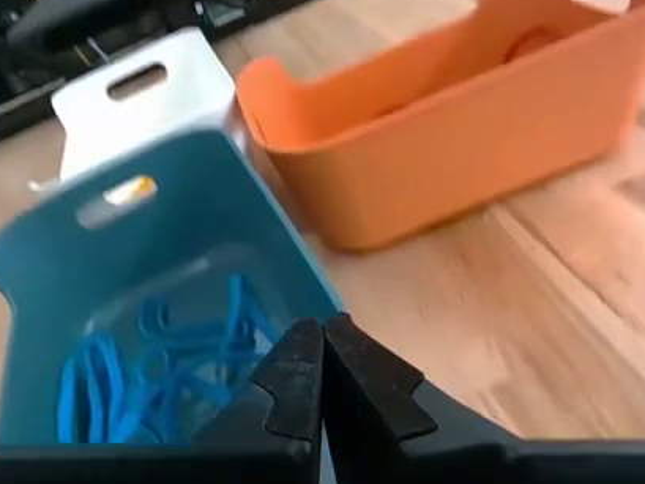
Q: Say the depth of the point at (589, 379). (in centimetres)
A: I'd estimate 20.1 cm.
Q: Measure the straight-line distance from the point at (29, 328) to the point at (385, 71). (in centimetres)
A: About 27.3 cm apart.
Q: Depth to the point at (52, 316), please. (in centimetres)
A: The point at (52, 316) sits about 27.8 cm away.
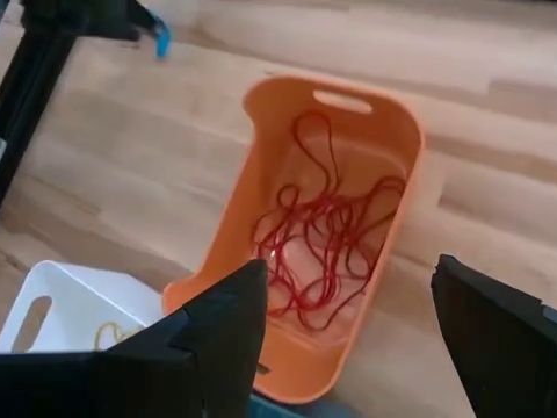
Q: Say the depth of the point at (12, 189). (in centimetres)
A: I'd estimate 52.9 cm.
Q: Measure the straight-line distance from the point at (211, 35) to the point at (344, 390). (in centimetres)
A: About 38.6 cm apart.
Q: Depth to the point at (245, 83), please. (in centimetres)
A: The point at (245, 83) sits about 39.7 cm away.
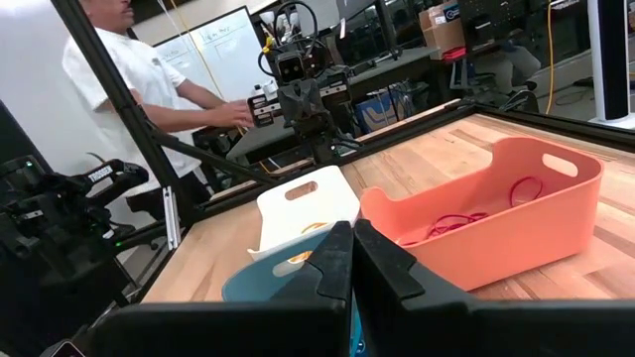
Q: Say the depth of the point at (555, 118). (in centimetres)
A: I'd estimate 53.3 cm.
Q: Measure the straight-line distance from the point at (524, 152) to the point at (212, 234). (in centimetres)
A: About 57.5 cm apart.
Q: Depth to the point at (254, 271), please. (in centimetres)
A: The point at (254, 271) sits about 33.3 cm away.
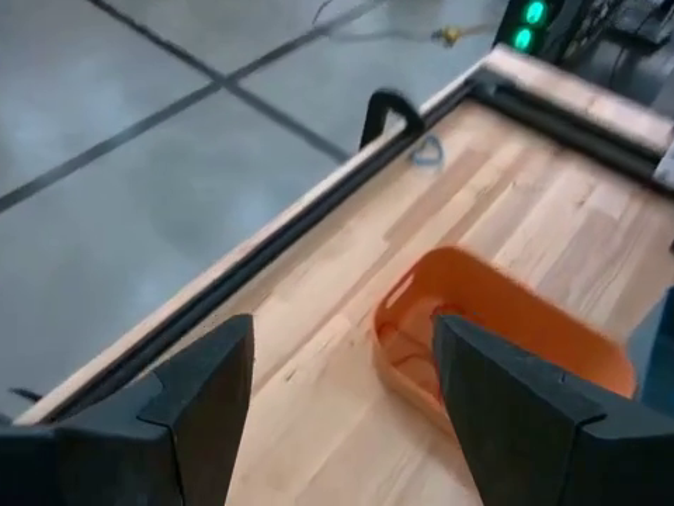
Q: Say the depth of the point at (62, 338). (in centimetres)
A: I'd estimate 132.4 cm.
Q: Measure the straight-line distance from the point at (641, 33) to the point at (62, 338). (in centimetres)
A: About 284.8 cm apart.
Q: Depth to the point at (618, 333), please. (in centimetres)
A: The point at (618, 333) sits about 51.2 cm away.
